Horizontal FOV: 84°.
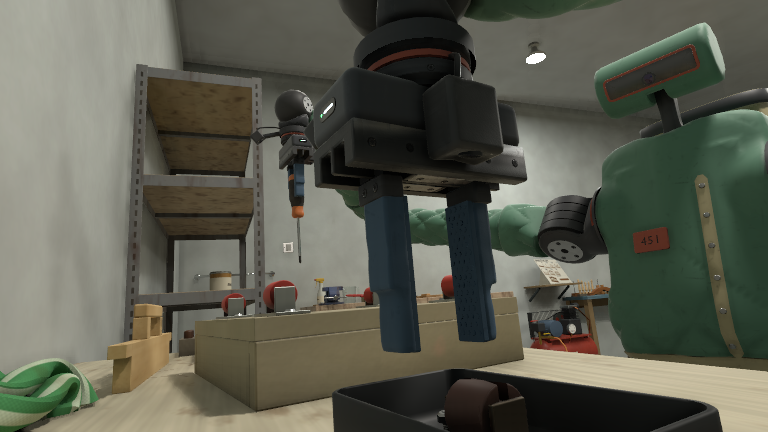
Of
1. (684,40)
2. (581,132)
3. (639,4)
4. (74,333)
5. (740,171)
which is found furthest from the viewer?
(581,132)

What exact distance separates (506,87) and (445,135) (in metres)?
4.810

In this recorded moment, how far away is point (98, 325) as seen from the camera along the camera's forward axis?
1.104 m

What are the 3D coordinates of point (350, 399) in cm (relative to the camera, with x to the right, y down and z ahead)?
(-1.6, 8.7, 20.3)

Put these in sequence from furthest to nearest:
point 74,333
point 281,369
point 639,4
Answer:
1. point 639,4
2. point 74,333
3. point 281,369

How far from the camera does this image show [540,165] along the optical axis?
4.907 metres

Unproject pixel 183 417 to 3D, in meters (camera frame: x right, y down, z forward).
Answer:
(-0.153, 0.154, 0.326)

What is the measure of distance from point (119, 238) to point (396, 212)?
55.40 inches

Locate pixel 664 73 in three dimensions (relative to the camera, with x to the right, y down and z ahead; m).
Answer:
(0.524, -0.266, 0.795)

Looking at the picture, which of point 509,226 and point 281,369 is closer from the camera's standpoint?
point 281,369

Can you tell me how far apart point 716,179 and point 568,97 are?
15.487 ft

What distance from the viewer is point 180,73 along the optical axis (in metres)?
1.642

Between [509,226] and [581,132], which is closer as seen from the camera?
[509,226]

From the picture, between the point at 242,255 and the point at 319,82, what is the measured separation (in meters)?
2.113

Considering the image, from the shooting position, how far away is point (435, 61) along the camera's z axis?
0.213 m

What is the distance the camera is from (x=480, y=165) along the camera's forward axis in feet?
0.736

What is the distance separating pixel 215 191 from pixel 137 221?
1.149ft

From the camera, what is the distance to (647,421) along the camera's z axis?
6.60 inches

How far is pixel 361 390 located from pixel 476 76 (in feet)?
14.703

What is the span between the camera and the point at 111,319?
1.238 m

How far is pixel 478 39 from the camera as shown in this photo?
372.1 cm

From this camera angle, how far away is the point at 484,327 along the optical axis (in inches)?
8.63

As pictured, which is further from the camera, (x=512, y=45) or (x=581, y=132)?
(x=581, y=132)
